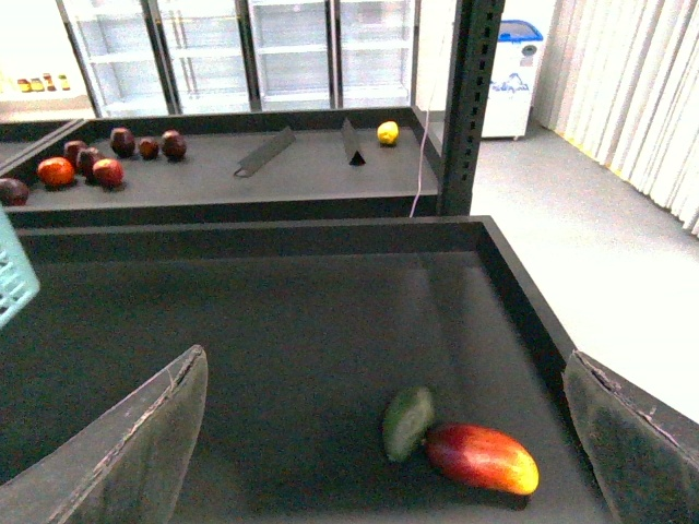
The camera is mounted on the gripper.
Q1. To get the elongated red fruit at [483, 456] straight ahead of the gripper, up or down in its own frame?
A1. Down.

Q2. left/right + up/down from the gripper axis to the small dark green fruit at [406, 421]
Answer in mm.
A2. Right 58 millimeters, down 339 millimeters.

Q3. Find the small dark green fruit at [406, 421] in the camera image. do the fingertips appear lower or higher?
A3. Higher.

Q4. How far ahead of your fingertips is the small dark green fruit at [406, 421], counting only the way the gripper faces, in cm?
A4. Around 27.1 centimeters.

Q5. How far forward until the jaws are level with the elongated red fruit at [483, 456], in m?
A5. Around 0.222 meters.

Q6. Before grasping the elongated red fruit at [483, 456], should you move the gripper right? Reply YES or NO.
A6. YES.

